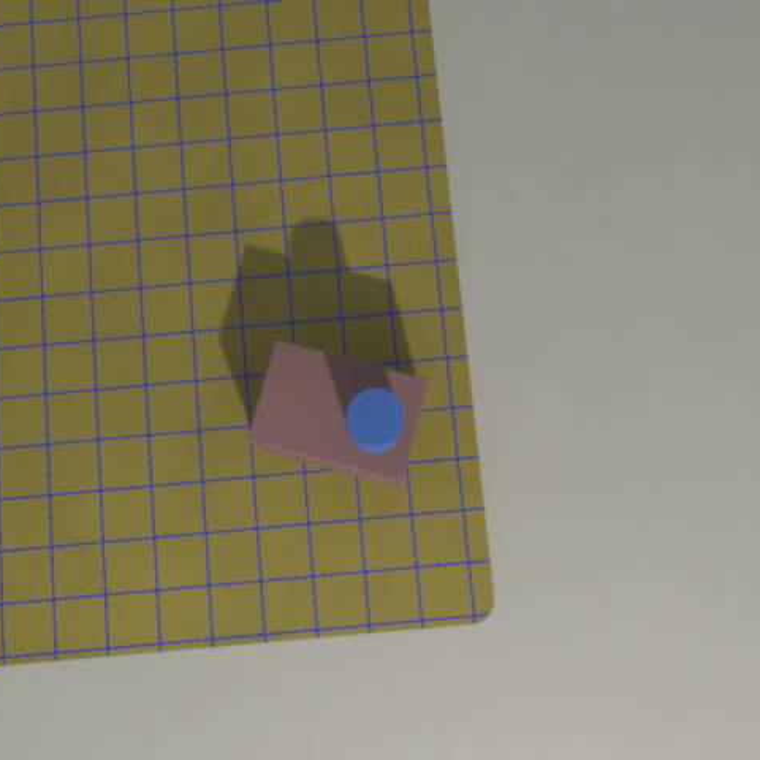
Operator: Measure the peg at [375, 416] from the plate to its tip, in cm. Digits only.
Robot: 3.2
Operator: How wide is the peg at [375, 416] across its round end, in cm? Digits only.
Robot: 2.2
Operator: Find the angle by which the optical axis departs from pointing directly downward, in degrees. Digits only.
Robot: 9
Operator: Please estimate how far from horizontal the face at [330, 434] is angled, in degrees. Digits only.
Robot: 0
